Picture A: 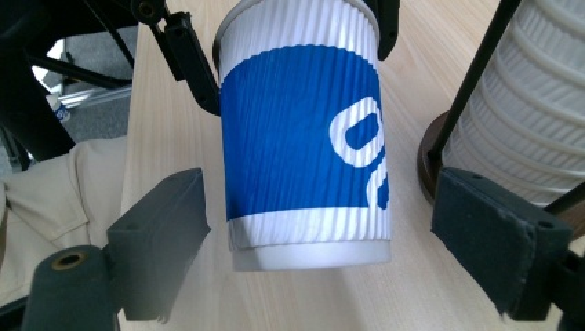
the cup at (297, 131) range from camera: 7.5 cm
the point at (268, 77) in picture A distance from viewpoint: 8.0 cm
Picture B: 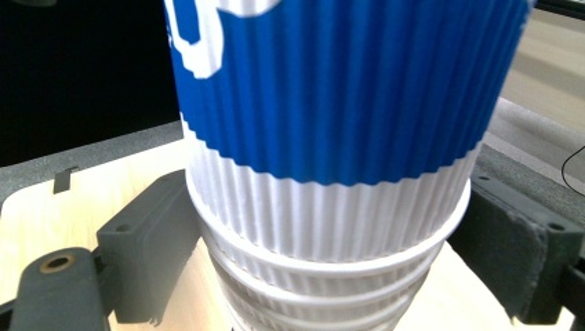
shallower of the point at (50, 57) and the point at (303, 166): the point at (303, 166)
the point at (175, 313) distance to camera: 30.8 cm
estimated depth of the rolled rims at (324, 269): 5.6 cm
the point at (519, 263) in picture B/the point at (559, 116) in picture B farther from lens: the point at (559, 116) in picture B
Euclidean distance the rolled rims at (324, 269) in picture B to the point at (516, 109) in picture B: 211.3 cm
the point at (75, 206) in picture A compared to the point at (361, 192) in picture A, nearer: the point at (361, 192) in picture A
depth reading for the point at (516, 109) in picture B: 169.9 cm
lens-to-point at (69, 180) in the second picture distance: 44.9 cm
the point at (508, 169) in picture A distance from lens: 14.7 cm
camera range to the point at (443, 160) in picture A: 19.2 cm
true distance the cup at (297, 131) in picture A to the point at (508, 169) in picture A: 12.9 cm
